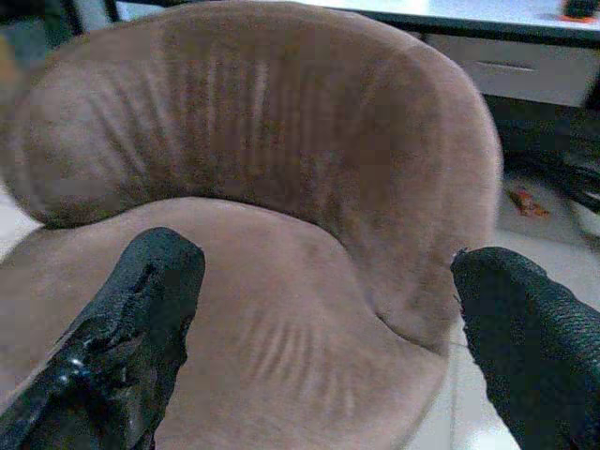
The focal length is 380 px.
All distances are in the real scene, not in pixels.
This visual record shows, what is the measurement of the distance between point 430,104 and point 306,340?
36.5 cm

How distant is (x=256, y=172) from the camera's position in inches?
28.76

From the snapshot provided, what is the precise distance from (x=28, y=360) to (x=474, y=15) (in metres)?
0.901

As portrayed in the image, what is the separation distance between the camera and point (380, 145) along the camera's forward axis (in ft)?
1.852

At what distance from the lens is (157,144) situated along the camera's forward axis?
2.419ft

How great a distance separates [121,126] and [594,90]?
135.5 cm

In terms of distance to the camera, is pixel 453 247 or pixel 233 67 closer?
pixel 453 247

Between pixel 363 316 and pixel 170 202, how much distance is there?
46.0 centimetres

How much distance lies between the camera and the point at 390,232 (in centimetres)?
51.5

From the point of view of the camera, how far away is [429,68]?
1.842ft

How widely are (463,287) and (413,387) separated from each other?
1.476ft

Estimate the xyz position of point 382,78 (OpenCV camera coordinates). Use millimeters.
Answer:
(129, -223, 591)

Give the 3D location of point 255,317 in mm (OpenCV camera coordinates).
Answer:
(-61, 133, 529)

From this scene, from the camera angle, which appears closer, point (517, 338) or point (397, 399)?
point (517, 338)

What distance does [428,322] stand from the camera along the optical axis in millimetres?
487

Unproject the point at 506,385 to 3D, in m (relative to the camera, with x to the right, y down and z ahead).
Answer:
(0.043, 0.034, 0.079)

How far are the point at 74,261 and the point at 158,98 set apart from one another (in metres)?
0.327

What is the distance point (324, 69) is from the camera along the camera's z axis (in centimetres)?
64.4

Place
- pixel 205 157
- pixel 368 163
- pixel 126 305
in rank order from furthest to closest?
pixel 205 157, pixel 368 163, pixel 126 305

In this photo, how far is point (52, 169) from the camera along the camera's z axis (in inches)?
25.91

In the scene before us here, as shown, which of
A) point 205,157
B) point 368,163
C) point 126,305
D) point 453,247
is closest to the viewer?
point 126,305

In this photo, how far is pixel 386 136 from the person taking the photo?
557 millimetres
